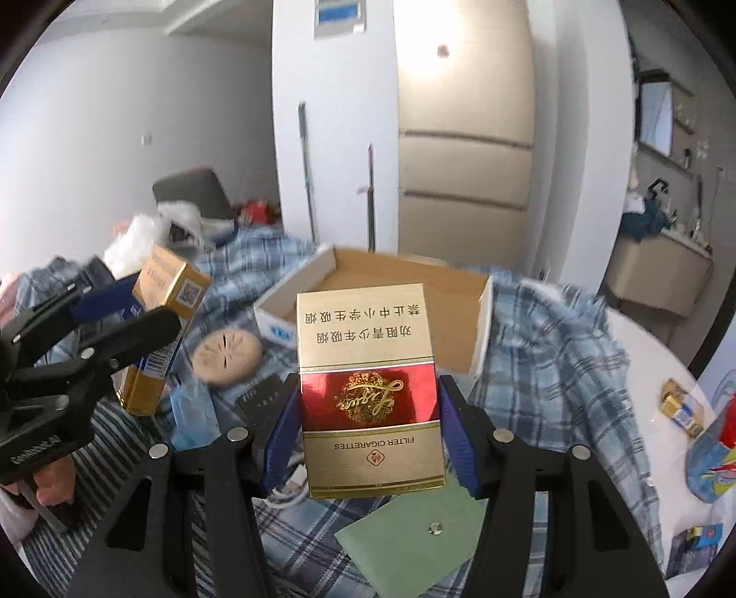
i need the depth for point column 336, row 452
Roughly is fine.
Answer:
Somewhere near 4 in.
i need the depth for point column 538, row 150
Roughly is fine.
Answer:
Somewhere near 46 in.
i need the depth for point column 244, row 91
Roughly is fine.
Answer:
Somewhere near 94 in.
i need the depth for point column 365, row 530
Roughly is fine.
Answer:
Somewhere near 6 in.
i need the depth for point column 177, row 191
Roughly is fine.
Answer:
Somewhere near 36 in.
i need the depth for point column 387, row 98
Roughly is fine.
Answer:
Somewhere near 50 in.
